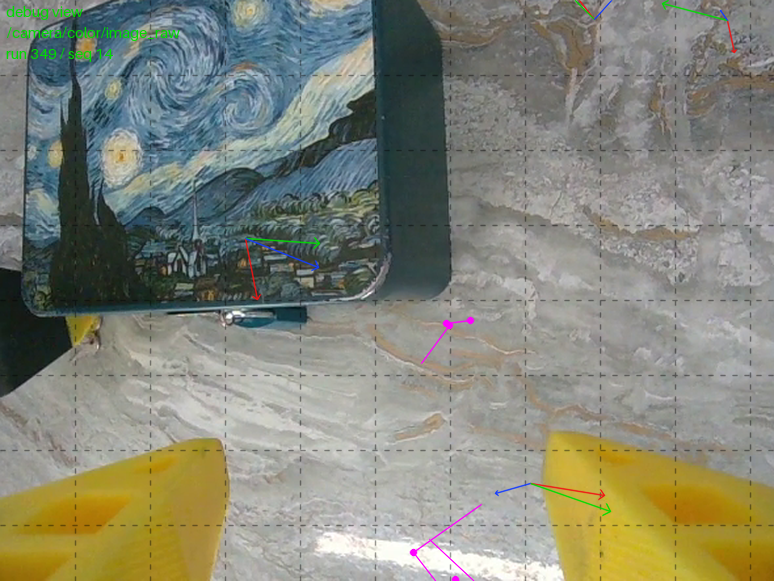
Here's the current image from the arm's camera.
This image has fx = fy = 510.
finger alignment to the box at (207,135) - left 6.3 cm, up 3.5 cm
